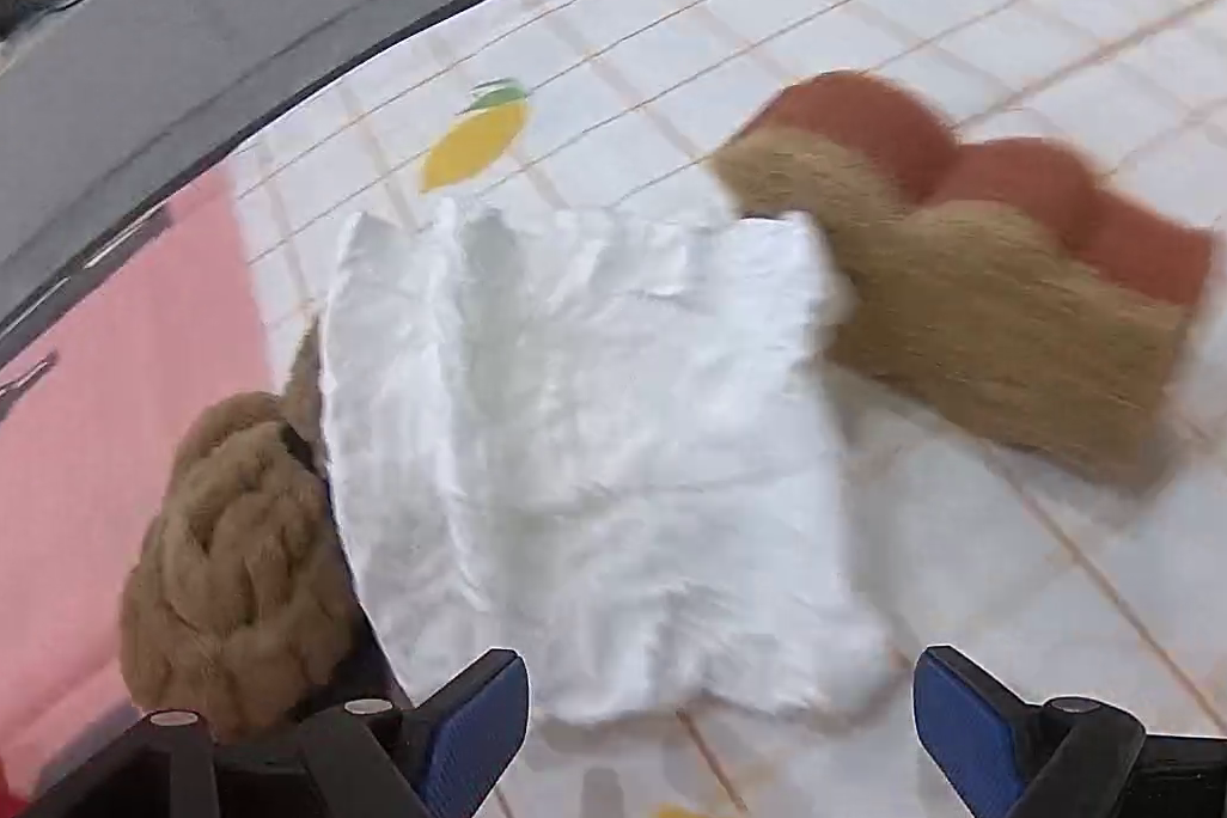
How far does the camera sit from the white fluffy cloth at column 586, row 450?
Answer:
In this image, the depth of the white fluffy cloth at column 586, row 450 is roughly 0.190 m.
How about the white fluffy cloth at column 586, row 450, does it exceed 0.19 m across? True or false?
Answer:
false
In the actual world, the white fluffy cloth at column 586, row 450 is how far from the brown toast-shaped plush at column 1025, row 299?
Answer:
The vector from the white fluffy cloth at column 586, row 450 to the brown toast-shaped plush at column 1025, row 299 has a length of 0.096 m.
